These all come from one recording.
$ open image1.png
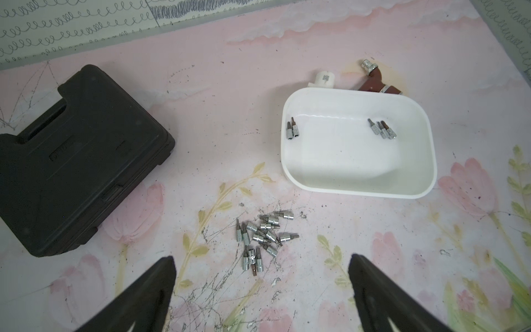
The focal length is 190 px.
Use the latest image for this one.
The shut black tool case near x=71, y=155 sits 34 cm from the gripper's fingertips.
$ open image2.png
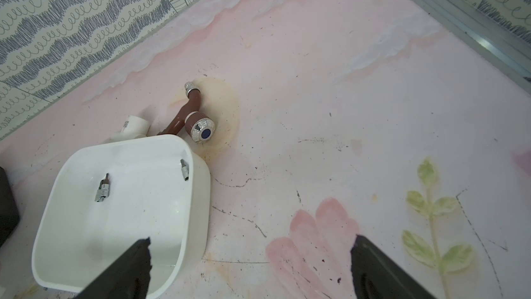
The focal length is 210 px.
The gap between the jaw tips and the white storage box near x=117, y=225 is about 32 cm.
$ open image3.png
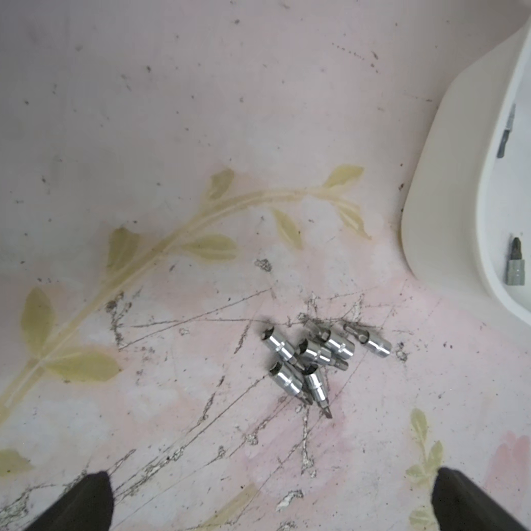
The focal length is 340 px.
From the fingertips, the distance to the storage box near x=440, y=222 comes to 15 cm.
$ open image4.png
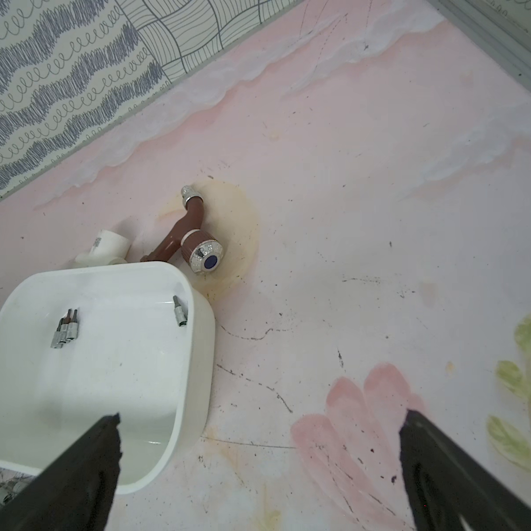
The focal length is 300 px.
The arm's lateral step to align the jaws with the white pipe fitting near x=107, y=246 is 18 cm to the left.
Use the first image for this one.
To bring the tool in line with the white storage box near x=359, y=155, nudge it right.
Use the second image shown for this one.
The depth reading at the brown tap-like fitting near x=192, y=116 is 31 cm.
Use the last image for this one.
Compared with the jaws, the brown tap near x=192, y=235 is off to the left.
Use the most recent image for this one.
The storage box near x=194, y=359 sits 15 cm from the gripper's fingertips.
